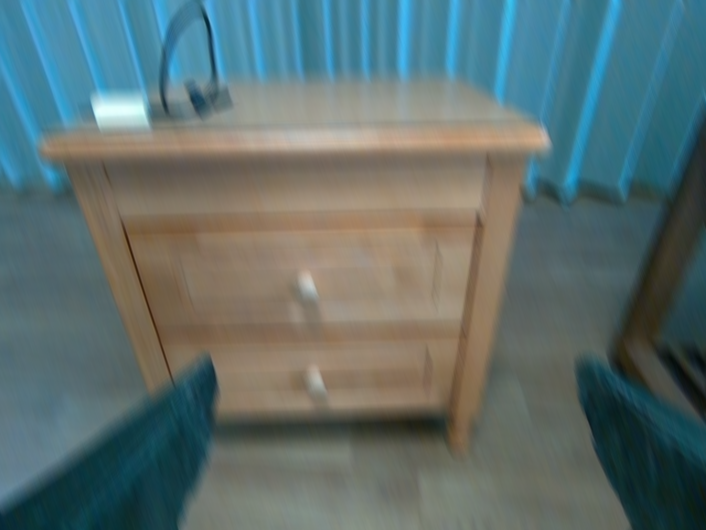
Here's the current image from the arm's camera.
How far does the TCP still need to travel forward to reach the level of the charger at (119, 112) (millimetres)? About 356 mm
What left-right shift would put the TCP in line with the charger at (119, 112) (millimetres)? Left 232 mm
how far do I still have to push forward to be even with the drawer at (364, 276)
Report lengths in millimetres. About 341 mm
